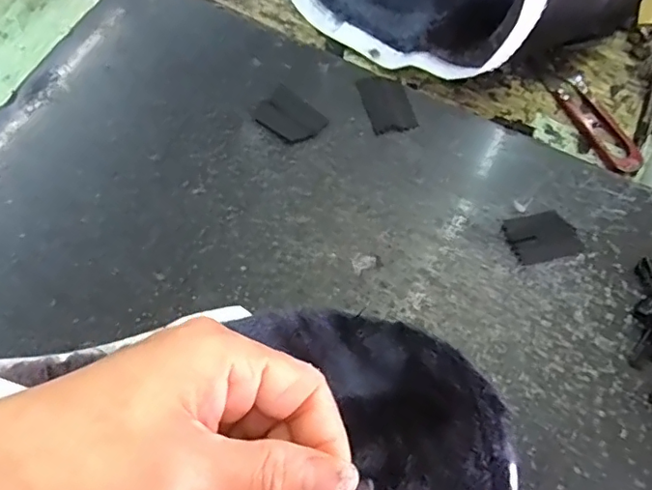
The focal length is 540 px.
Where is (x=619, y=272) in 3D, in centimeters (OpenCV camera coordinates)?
(16.3, 1.5, 30.0)

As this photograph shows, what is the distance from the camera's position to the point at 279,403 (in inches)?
6.56

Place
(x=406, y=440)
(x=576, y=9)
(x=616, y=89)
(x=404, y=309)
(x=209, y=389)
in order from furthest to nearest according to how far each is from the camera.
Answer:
(x=616, y=89)
(x=576, y=9)
(x=404, y=309)
(x=406, y=440)
(x=209, y=389)

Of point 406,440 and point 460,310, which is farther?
point 460,310

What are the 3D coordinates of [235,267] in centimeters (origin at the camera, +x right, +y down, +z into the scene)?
(-5.1, 1.2, 30.2)

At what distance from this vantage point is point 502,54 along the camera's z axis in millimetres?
332

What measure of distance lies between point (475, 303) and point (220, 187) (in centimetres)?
16.0

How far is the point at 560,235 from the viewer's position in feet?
1.008

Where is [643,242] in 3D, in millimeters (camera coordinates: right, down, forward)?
(179, -2, 305)

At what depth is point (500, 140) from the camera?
1.090 feet

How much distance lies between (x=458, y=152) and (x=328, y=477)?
0.226 meters

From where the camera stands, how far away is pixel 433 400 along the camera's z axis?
0.808 feet

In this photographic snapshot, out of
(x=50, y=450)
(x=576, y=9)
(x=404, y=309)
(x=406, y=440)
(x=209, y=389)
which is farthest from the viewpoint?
(x=576, y=9)

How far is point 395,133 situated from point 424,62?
0.068m

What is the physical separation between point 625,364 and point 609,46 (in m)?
0.241

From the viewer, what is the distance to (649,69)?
1.242ft

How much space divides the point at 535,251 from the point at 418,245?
0.213ft

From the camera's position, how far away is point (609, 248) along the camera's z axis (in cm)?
30.5

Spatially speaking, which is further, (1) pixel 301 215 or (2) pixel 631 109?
(2) pixel 631 109

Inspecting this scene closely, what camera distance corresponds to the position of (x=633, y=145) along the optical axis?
359mm

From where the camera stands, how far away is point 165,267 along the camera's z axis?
304mm

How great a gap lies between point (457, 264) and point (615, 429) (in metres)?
0.112
